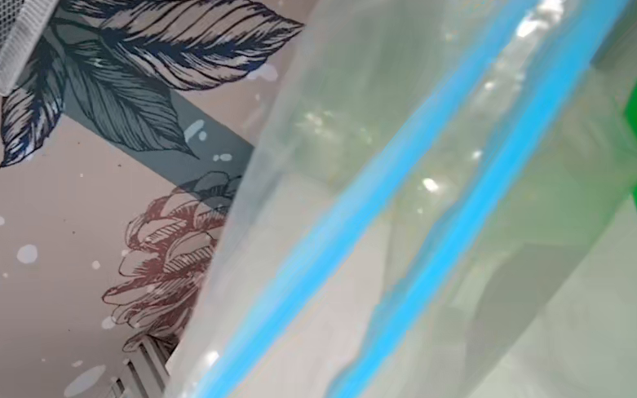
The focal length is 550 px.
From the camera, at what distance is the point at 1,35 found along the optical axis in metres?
0.42

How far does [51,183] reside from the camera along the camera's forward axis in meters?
0.56

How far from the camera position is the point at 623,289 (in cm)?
40.8

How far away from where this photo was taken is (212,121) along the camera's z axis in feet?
2.14

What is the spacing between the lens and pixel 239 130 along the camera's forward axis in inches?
26.65

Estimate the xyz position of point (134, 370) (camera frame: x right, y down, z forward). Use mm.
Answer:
(-244, 213, 682)

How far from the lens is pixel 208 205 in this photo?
27.03 inches

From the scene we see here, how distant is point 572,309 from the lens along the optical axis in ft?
1.37

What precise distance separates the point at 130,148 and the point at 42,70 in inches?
4.84

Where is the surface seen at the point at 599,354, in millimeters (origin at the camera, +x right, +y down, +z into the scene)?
(171, 96, 398)

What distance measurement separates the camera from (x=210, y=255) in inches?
28.08

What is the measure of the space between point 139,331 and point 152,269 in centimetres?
8.8

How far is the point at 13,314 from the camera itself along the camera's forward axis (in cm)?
58.2

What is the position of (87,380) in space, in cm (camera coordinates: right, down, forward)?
(-30.9, 22.7, 67.2)

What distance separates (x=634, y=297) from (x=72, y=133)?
19.52 inches
